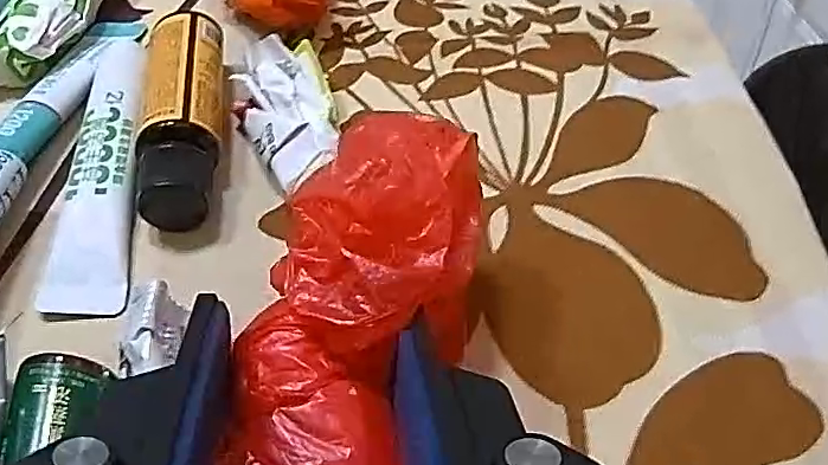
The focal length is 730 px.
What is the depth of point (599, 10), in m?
0.248
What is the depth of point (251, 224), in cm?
19.2
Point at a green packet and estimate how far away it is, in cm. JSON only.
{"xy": [55, 406], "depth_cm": 13.3}
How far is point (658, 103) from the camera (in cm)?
21.1
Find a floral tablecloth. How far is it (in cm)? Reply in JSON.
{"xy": [605, 39], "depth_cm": 23.4}
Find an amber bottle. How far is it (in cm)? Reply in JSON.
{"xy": [181, 110], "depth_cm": 19.5}
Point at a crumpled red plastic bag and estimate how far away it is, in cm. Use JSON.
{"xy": [368, 228], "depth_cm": 12.5}
